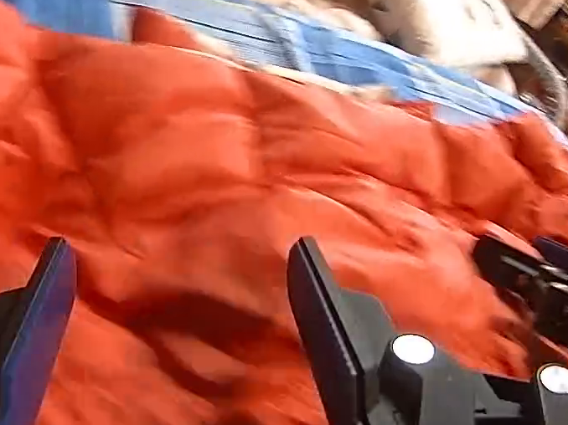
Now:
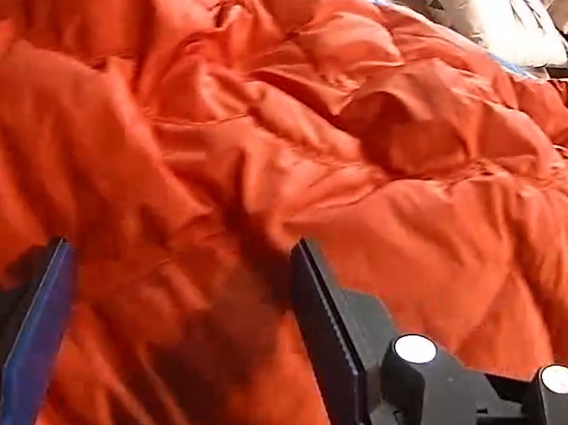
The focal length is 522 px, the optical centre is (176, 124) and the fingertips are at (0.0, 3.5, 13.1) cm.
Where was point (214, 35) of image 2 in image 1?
out of view
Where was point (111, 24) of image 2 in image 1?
out of view
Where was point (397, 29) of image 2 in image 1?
[265, 117]
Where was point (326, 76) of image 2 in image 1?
[117, 235]
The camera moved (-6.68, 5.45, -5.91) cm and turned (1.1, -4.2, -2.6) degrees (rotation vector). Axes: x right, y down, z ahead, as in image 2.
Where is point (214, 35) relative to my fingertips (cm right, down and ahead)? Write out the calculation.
Match in image 1: out of view, so can't triangulate
Depth: about 18.5 cm
Right of the camera = (x - centre x) * depth / focal length = (214 - 176) * 18.5 / 522 = 1.3 cm
Down from the camera = (y - centre y) * depth / focal length = (35 - 124) * 18.5 / 522 = -3.2 cm
Offset = (right, down, depth) - fingertips = (1.3, -3.2, 18.5) - (0.0, 3.5, 13.1) = (1.3, -6.7, 5.4) cm
Would the fingertips close on that exact spot? no
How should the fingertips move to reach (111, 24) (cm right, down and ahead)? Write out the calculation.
Match in image 1: out of view, so can't triangulate
Depth: about 16.5 cm
Right of the camera = (x - centre x) * depth / focal length = (111 - 176) * 16.5 / 522 = -2.1 cm
Down from the camera = (y - centre y) * depth / focal length = (24 - 124) * 16.5 / 522 = -3.2 cm
Offset = (right, down, depth) - fingertips = (-2.1, -3.2, 16.5) - (0.0, 3.5, 13.1) = (-2.1, -6.7, 3.4) cm
Would the fingertips close on that exact spot? no
